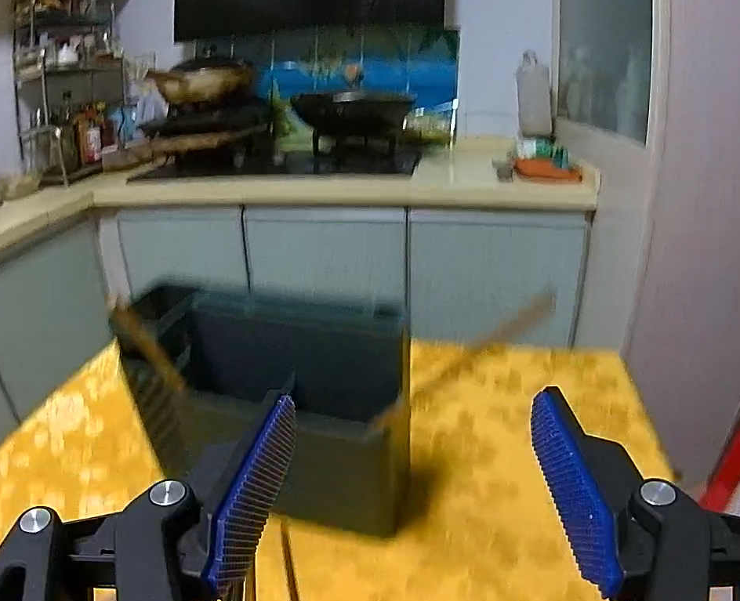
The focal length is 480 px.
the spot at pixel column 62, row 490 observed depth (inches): 14.0
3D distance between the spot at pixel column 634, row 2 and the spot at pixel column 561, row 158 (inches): 15.8
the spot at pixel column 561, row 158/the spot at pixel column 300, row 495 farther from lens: spot at pixel column 561, row 158
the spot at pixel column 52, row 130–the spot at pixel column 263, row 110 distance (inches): 25.5
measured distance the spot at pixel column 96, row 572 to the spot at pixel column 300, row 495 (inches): 10.7
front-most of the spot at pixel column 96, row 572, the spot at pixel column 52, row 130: spot at pixel column 96, row 572
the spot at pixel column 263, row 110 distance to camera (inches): 52.6
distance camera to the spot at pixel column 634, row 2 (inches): 24.1
